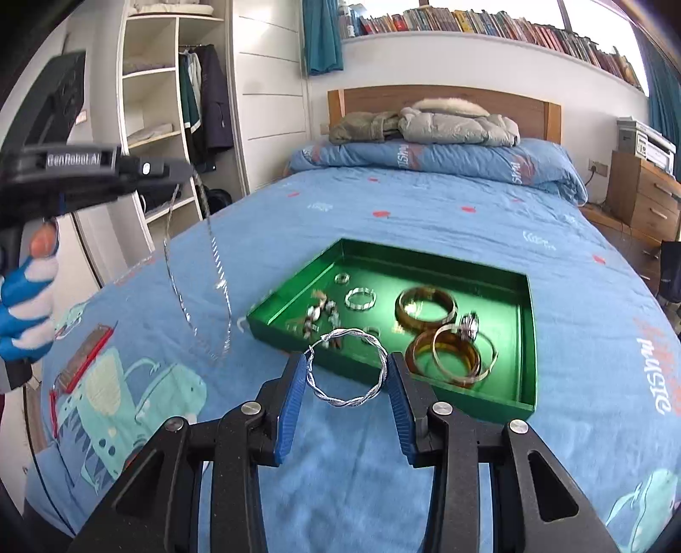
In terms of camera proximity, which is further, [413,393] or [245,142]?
[245,142]

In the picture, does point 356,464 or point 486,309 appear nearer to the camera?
point 356,464

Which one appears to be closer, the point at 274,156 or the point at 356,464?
the point at 356,464

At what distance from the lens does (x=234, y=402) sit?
0.23 m

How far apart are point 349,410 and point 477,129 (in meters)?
1.25

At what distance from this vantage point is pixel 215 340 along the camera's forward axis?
0.29 meters

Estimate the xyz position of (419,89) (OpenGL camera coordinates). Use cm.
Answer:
(45.0, 125.2, -123.9)

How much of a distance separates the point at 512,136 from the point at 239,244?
49.62 inches

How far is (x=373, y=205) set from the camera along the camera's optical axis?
673mm

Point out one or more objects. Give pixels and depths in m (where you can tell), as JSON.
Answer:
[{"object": "thin silver chain", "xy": [213, 255]}, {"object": "green metal tray", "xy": [522, 340], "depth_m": 0.248}, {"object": "bed", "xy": [383, 221], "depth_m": 0.566}, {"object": "twisted silver bangle", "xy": [347, 370]}]

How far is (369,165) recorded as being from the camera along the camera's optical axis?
1224 mm

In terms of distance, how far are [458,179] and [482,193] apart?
0.23 metres

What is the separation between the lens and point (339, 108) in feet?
4.96

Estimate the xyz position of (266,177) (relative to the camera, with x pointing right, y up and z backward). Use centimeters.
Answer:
(-50.8, 71.1, -149.2)

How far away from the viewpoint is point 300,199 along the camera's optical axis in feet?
2.53

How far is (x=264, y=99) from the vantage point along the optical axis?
4.140 feet

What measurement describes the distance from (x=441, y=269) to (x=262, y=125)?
5.006ft

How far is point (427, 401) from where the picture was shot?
81 mm
